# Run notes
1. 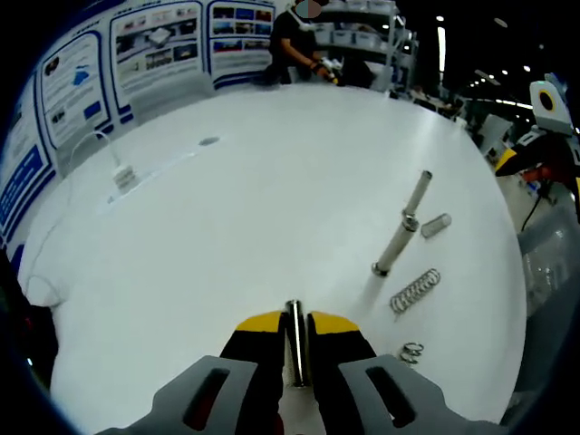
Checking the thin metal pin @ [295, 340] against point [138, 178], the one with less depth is the thin metal pin @ [295, 340].
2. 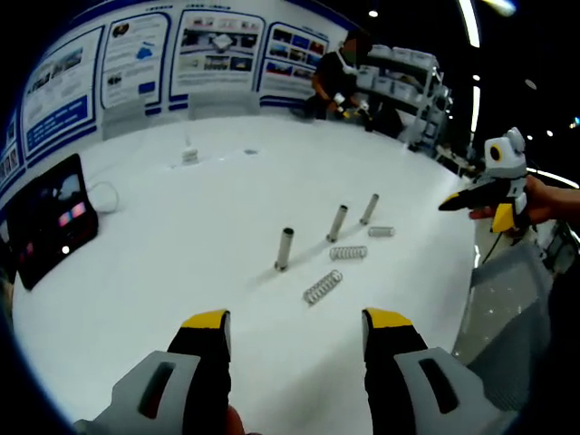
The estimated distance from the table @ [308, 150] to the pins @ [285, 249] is 19 inches.
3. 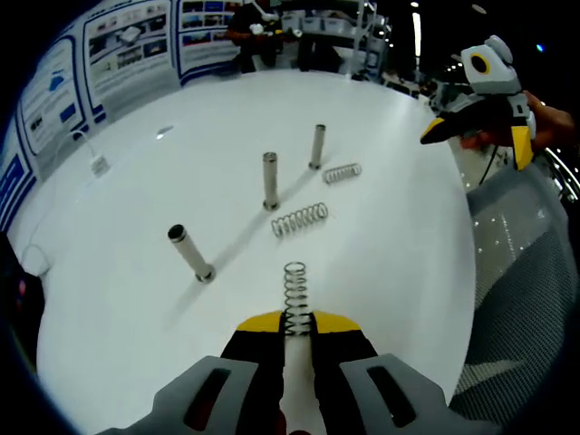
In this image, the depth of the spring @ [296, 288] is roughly 5 inches.
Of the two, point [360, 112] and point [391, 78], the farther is point [391, 78].
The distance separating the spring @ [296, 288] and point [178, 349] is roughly 4 inches.
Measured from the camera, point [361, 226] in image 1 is 7 inches away.
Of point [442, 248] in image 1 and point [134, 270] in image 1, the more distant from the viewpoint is point [442, 248] in image 1.
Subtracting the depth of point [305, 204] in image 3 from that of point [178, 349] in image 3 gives -4 inches.
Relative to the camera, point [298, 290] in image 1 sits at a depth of 5 inches.
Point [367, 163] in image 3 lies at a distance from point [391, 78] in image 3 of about 224 inches.
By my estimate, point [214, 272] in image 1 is 6 inches from the camera.
